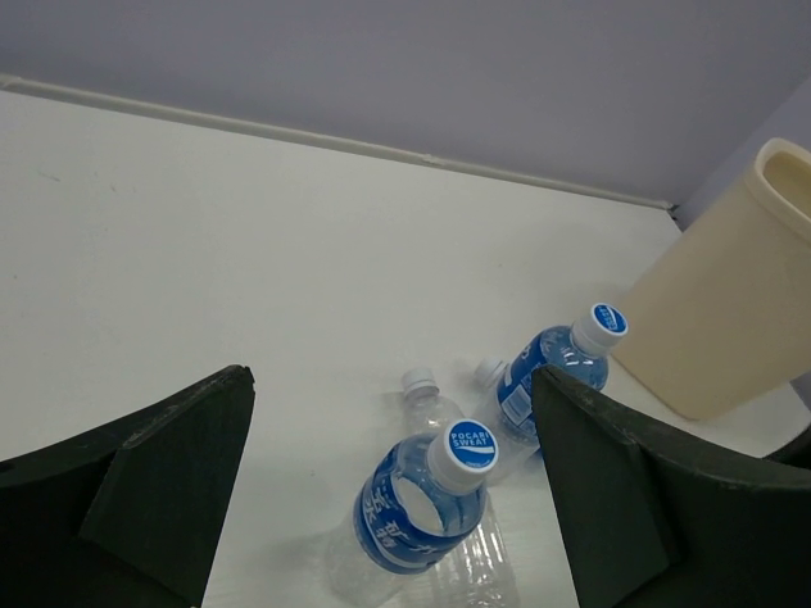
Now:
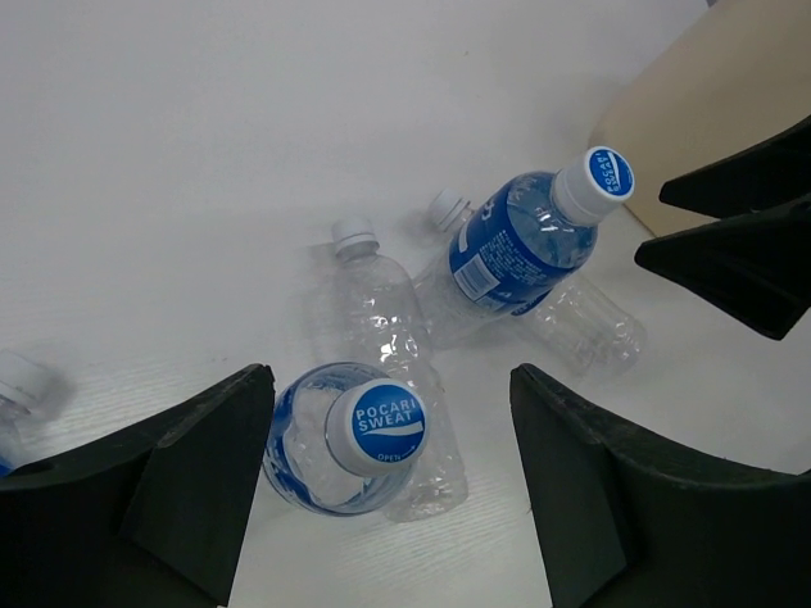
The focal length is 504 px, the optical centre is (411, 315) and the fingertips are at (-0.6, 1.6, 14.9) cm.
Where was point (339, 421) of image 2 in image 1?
[439, 441]
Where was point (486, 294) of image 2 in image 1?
[528, 417]
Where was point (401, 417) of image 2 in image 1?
[479, 442]
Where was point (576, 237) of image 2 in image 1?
[593, 368]
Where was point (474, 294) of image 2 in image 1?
[518, 419]
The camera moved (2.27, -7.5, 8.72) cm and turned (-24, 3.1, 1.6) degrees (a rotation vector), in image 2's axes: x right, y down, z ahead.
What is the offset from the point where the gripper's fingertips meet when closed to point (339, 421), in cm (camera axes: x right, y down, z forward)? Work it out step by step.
Same point in image 1: (439, 441)
Lens distortion: small
With the camera's turn undone = (439, 441) rotated by (24, -3.1, -1.6) degrees = (412, 226)
Shift in y = 226 - 421 = -195 px
Pixels from centre = 226 - 315 = -89 px
Depth = (focal length × move down - pixels from centre × move ahead) / shift = (504 × (-7.5) - (-89) × 8.72) / (-195) = (-3780 - (-776.08)) / (-195) = -3003.92 / (-195) = 15.4 cm
Right of the camera = (x - centre x) × depth / focal length = (339 - 411) × 15.4 / 504 = -2.2 cm
Down from the camera = (y - centre y) × depth / focal length = (421 - 315) × 15.4 / 504 = 3.2 cm
Offset = (right, down, depth) - fingertips = (-2.2, 3.2, 15.4) - (-0.6, 1.6, 14.9) = (-1.6, 1.6, 0.5) cm
Between the fingers? maybe
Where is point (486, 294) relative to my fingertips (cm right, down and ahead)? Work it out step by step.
Same point in image 1: (528, 417)
Lens distortion: small
With the camera's turn undone = (528, 417) rotated by (24, -3.1, -1.6) degrees = (500, 200)
Shift in y = 200 - 294 = -94 px
Pixels from centre = 200 - 315 = -115 px
Depth = (focal length × move down - pixels from centre × move ahead) / shift = (504 × (-7.5) - (-115) × 8.72) / (-94) = (-3780 - (-1002.8)) / (-94) = -2777.2 / (-94) = 29.5 cm
Right of the camera = (x - centre x) × depth / focal length = (486 - 411) × 29.5 / 504 = 4.4 cm
Down from the camera = (y - centre y) × depth / focal length = (294 - 315) × 29.5 / 504 = -1.2 cm
Offset = (right, down, depth) - fingertips = (4.4, -1.2, 29.5) - (-0.6, 1.6, 14.9) = (5.0, -2.8, 14.6) cm
Between the fingers? no
